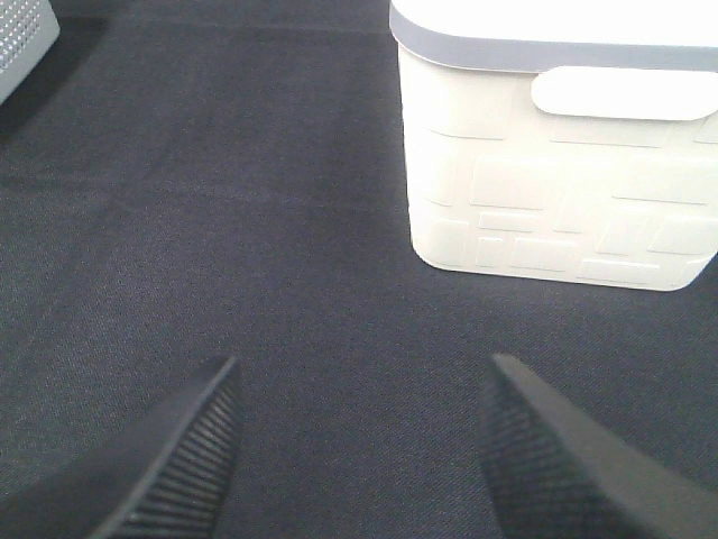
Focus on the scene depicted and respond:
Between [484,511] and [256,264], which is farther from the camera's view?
[256,264]

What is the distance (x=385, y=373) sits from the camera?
0.40 metres

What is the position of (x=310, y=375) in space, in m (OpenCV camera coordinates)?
(-0.035, 0.089, 0.398)

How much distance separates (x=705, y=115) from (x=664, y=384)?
18.5 cm

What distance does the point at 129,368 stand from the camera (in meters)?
0.41

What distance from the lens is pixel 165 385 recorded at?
39.7 cm

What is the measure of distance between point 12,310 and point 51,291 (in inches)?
1.17

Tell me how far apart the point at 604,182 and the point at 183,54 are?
518 mm

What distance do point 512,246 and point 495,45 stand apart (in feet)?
0.55

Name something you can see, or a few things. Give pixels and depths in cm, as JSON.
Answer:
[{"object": "white basket", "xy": [550, 157], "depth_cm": 34.7}]

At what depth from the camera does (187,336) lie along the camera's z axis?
0.42 meters

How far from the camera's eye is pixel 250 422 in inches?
14.84

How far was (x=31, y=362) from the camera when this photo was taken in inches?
16.27

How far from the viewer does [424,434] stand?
1.205 ft

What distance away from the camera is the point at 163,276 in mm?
459

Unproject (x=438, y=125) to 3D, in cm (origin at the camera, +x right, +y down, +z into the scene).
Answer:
(4.9, -7.7, 34.7)

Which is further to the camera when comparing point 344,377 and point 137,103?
point 137,103
